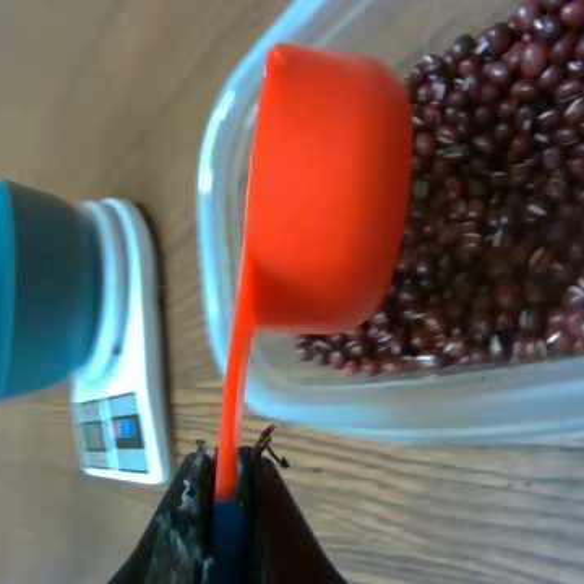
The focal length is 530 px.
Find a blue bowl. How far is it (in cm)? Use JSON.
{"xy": [41, 258], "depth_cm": 33.7}
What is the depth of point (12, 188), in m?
0.353
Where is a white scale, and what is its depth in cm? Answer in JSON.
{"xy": [120, 420], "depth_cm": 38.4}
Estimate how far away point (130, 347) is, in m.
0.368
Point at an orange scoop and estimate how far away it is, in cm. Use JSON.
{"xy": [330, 176], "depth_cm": 9.5}
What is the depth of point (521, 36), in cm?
13.7
